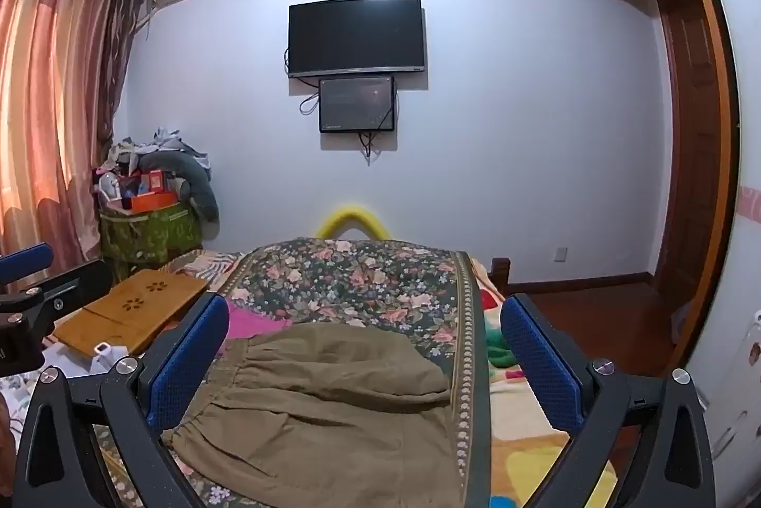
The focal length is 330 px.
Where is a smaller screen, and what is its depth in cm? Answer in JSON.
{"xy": [356, 105], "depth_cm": 162.9}
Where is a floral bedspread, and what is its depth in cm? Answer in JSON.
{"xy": [351, 273], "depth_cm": 96.9}
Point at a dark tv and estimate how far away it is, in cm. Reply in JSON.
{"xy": [356, 34], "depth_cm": 154.9}
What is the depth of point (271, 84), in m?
1.736
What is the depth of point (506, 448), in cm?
29.5
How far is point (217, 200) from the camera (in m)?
1.928
